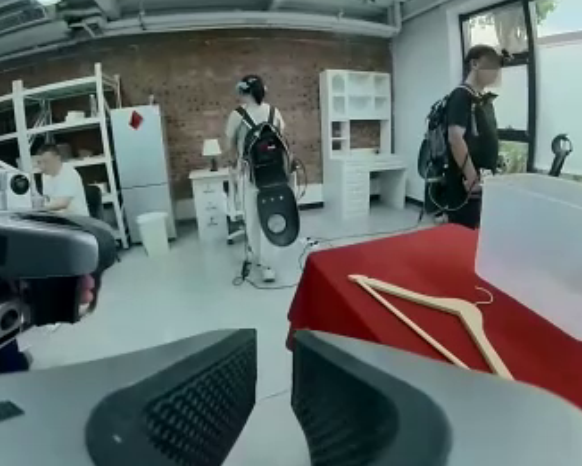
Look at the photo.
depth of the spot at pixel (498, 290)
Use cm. 55.0 cm
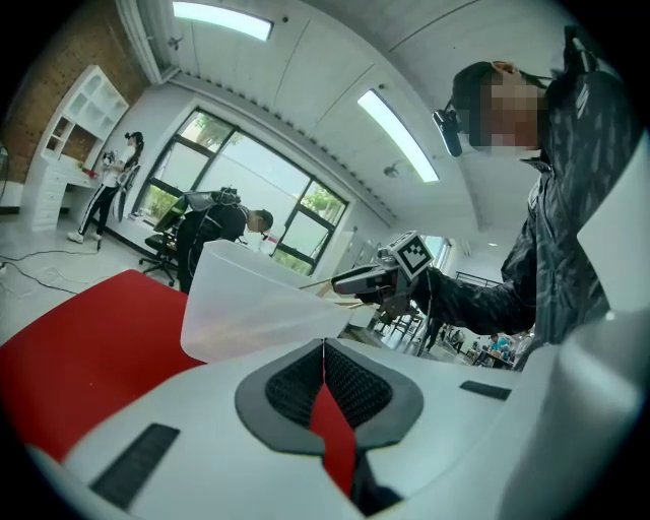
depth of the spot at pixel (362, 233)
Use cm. 337.8 cm
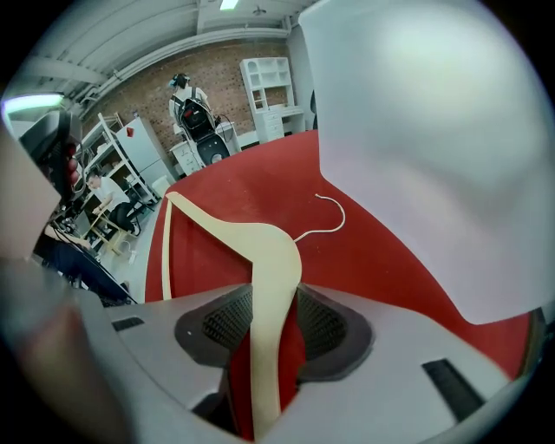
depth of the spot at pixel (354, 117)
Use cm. 9.8 cm
